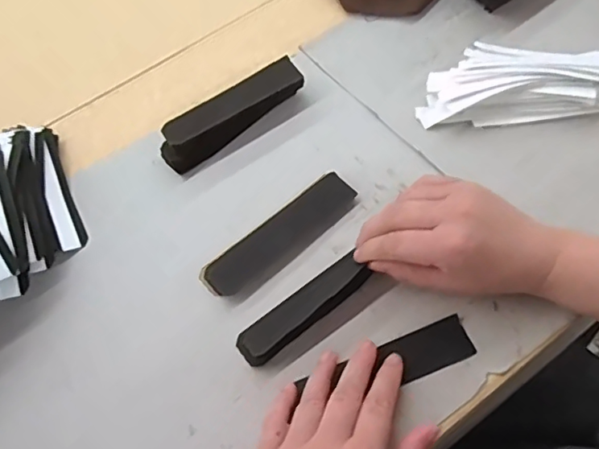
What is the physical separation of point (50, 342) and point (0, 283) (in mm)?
60

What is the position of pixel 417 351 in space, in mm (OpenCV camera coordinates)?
(84, 90, 378)

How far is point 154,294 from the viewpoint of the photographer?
433 mm

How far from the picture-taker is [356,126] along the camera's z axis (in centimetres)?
50.1

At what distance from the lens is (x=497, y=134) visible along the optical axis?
0.47 metres

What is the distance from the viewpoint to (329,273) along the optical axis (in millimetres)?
417

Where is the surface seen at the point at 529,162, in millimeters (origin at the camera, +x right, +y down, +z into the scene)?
(192, -51, 443)

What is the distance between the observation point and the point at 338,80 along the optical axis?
533 mm

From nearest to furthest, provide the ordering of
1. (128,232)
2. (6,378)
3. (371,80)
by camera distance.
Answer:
1. (6,378)
2. (128,232)
3. (371,80)

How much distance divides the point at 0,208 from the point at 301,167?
0.833 ft

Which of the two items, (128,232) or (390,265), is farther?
(128,232)

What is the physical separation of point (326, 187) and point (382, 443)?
0.22m

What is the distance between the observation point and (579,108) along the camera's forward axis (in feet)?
1.53

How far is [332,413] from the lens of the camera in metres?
0.33

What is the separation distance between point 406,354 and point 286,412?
3.72 inches

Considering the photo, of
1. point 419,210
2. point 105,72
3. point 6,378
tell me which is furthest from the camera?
point 105,72

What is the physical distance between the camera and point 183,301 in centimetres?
42.7

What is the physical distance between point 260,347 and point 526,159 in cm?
26.8

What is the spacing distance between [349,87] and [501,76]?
141 mm

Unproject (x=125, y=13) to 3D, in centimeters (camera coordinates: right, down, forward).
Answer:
(-21.1, -25.6, 64.4)

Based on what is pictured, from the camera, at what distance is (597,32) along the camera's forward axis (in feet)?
1.73

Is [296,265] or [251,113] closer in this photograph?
[296,265]

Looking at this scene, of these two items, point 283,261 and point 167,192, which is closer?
point 283,261
